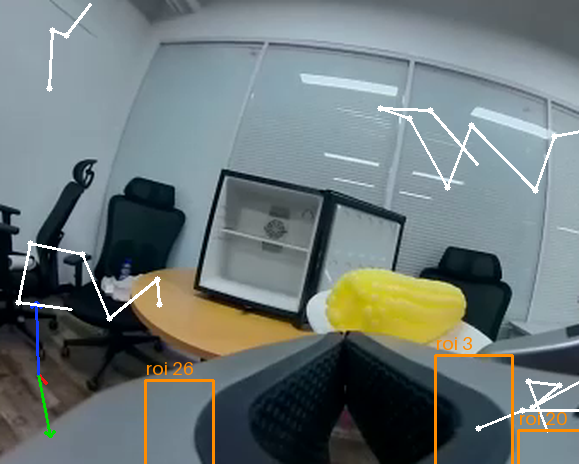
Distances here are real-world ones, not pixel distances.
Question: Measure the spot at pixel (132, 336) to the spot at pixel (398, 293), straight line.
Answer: 6.2 feet.

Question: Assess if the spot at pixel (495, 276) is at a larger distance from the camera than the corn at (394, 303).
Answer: Yes.

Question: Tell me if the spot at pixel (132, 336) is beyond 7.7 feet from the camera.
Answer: No.

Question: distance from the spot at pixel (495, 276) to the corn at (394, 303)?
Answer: 4.6 feet.

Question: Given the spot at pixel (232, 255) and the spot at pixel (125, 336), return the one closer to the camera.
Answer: The spot at pixel (232, 255).

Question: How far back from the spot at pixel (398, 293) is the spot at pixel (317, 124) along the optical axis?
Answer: 4.7 feet.

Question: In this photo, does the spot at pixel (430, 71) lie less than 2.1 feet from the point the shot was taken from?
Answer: No.

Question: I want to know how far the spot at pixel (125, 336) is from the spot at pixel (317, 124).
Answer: 6.0 feet.

